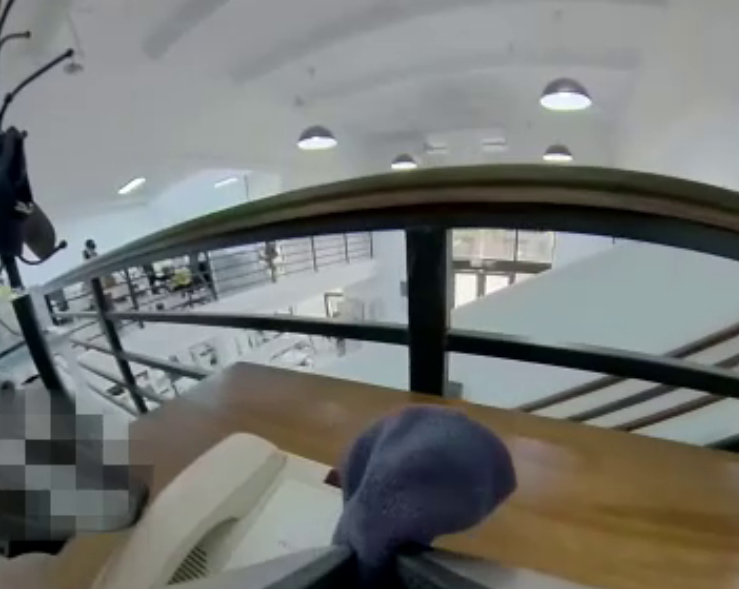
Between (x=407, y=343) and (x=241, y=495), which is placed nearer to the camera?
(x=241, y=495)

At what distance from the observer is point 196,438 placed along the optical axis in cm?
35.1

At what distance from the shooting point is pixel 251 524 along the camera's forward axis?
6.11 inches

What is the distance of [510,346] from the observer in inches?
17.53

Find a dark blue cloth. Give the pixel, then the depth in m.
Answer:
[417,470], 0.098 m

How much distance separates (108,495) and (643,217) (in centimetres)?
55.4

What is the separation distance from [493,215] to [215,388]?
50.2cm

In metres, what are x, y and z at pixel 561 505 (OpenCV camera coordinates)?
(0.171, 0.172, 0.209)

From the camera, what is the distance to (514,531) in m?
0.19

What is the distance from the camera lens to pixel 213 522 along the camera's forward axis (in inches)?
5.65

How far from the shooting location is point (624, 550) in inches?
6.03

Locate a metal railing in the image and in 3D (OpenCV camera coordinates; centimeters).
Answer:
[417, 287], at (7.3, -1.2, 48.9)

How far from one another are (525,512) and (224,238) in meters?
0.69

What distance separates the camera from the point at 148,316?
1.01 meters

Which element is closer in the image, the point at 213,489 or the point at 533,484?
the point at 213,489

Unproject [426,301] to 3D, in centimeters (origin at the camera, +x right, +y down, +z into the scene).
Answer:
(8.6, 1.0, 48.7)

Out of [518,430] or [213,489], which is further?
[518,430]

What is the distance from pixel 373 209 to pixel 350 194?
0.145 ft

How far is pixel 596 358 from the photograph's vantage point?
39.2 centimetres
